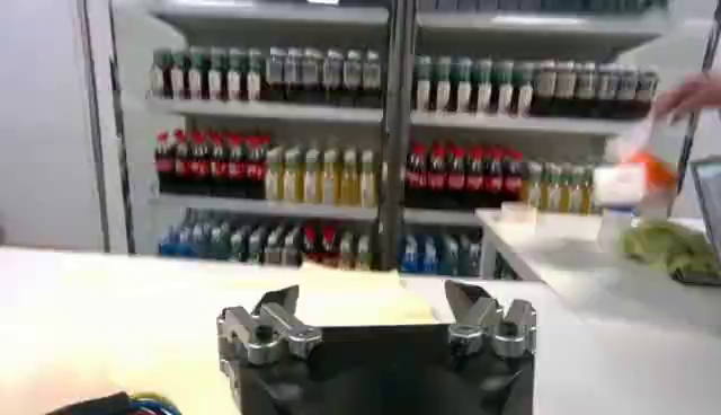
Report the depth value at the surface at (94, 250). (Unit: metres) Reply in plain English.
About 2.17 m.
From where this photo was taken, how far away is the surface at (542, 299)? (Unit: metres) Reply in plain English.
The camera is 0.61 m from the surface at (542, 299).
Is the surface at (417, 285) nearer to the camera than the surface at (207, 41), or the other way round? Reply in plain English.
The surface at (417, 285), it seems.
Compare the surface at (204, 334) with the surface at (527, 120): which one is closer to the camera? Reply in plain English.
The surface at (204, 334) is closer to the camera.
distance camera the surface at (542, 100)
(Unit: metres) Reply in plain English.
Looks like 1.36 m.
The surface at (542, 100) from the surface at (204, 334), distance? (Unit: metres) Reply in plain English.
Straight line: 1.36 m.
